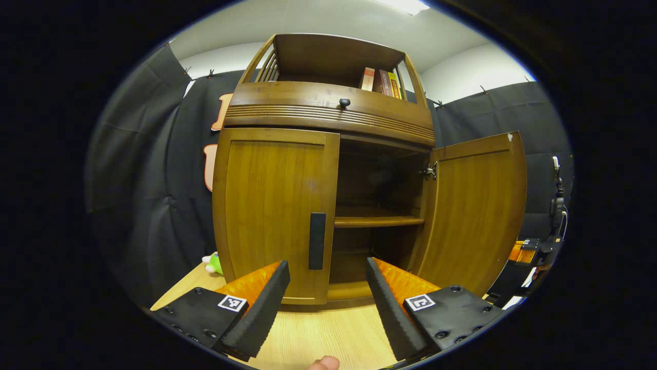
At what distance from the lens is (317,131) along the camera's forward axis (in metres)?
0.341

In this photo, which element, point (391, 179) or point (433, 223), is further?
point (391, 179)

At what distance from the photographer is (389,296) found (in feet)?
0.250

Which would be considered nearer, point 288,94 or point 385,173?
point 288,94

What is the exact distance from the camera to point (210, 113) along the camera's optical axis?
0.730m

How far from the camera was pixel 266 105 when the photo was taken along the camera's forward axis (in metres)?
0.323

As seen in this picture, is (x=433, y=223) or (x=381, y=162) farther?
(x=381, y=162)

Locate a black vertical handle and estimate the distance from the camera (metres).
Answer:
(317, 241), 0.330 metres

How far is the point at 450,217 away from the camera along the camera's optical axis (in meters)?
0.315

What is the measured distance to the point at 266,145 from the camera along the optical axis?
1.072 feet

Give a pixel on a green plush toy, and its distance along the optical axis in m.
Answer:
[213,262], 0.499 m

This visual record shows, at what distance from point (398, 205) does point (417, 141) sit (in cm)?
28.5

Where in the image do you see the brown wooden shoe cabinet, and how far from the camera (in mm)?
(329,110), 343 mm

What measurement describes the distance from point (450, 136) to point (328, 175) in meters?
1.193

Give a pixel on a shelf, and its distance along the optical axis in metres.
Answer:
(378, 221), 0.386 metres

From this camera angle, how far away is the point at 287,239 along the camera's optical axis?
13.61 inches

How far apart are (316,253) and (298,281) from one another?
0.424 ft

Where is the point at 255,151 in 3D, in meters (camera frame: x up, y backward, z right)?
(0.087, -0.324, -0.155)

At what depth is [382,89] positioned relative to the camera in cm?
50.7

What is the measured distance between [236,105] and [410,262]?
0.709 meters

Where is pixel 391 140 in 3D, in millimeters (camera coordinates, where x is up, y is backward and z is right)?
(132, -375, 161)
